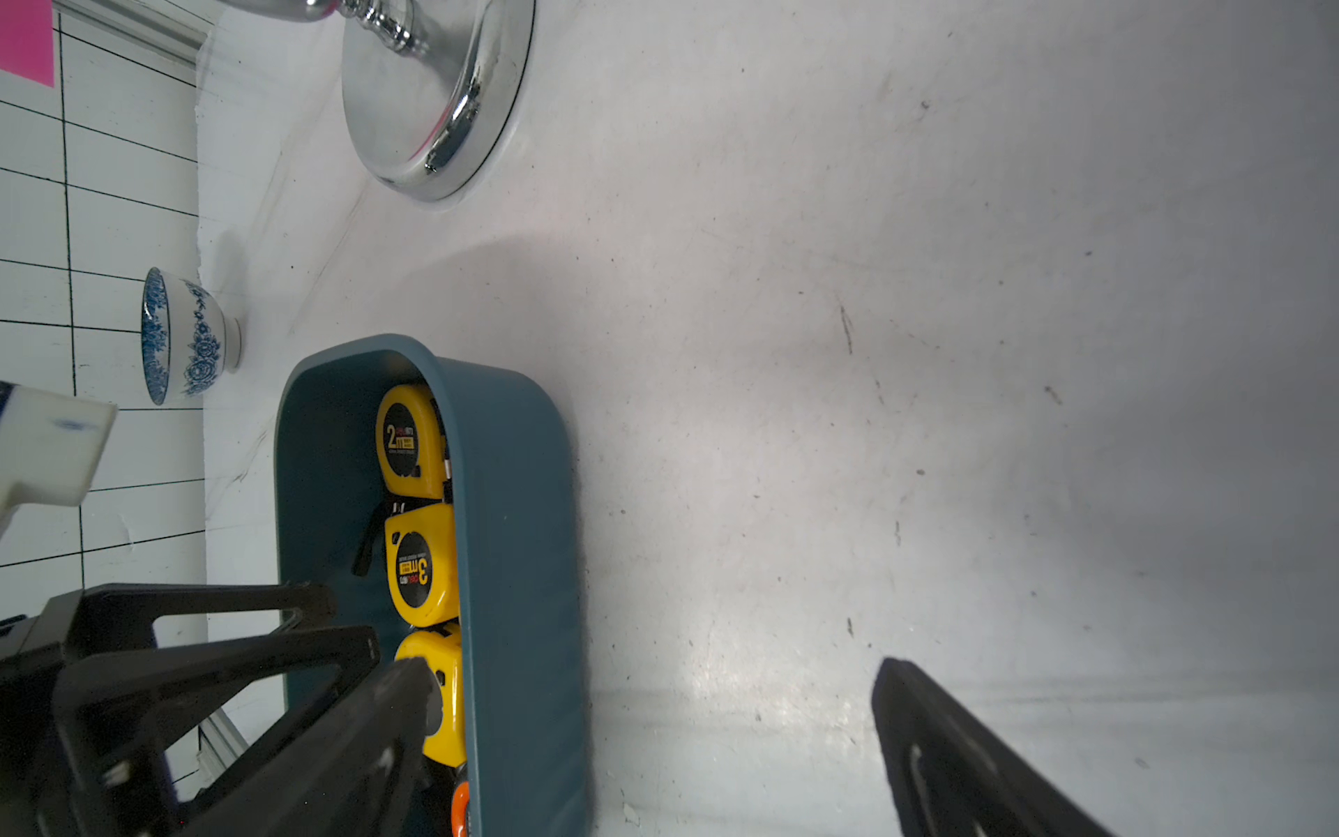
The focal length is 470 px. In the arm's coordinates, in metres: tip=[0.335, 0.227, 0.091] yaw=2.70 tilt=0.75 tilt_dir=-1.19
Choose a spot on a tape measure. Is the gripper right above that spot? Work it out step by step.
Tape measure: at (411, 448)
Going straight down, the gripper lands at: (781, 587)
Error right in the image ≈ -0.182 m
Error up in the image ≈ 0.038 m
Image right, in the arm's axes = (cos(yaw), sin(yaw)) = (cos(2.70), sin(2.70)) = (-0.904, 0.427)
Image up, in the arm's axes = (-sin(yaw), cos(yaw)) = (-0.427, -0.904)
Move = error right × image right + error up × image up = -0.182 × (-0.904, 0.427) + 0.038 × (-0.427, -0.904) = (0.148, -0.112) m
Goal = tip + move = (0.335, 0.227) + (0.148, -0.112) = (0.483, 0.115) m
Length of the move = √(0.148² + (-0.112)²) = 0.186 m
Lined up (within 0.02 m)? 0.186 ≥ 0.02, so no
